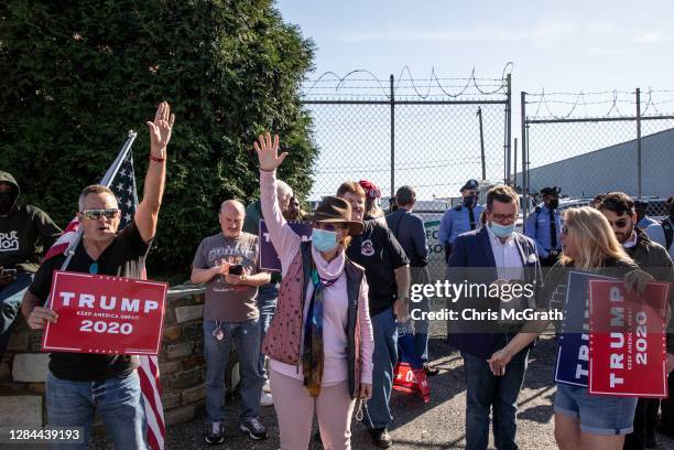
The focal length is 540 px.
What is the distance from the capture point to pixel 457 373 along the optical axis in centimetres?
630

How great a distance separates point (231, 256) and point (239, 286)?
26cm

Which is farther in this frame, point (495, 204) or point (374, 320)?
point (374, 320)

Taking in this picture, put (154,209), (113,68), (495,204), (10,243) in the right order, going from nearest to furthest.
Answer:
(154,209), (495,204), (10,243), (113,68)

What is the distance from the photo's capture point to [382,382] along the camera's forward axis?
4.42m

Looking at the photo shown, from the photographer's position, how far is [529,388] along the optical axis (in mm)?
5734

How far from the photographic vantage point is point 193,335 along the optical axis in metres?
4.81

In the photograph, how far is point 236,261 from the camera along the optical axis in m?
4.51

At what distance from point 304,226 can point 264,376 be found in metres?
1.39

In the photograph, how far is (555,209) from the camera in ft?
26.2

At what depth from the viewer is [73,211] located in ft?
18.0

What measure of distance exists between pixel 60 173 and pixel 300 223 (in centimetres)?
267

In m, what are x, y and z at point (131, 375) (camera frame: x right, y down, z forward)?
(-1.12, 0.82, 2.95)

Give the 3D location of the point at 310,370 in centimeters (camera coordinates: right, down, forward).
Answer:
(-14, 78, 290)

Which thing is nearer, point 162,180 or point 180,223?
point 162,180

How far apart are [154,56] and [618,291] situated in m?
4.78

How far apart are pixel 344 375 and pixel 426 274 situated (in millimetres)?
3644

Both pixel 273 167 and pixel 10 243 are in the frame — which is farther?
pixel 10 243

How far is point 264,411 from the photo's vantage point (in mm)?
5117

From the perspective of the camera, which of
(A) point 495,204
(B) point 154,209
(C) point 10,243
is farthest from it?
(C) point 10,243

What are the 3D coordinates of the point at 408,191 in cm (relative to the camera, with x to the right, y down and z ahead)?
(78, -37, 596)

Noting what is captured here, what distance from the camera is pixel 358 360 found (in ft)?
10.0

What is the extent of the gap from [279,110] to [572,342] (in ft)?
14.6
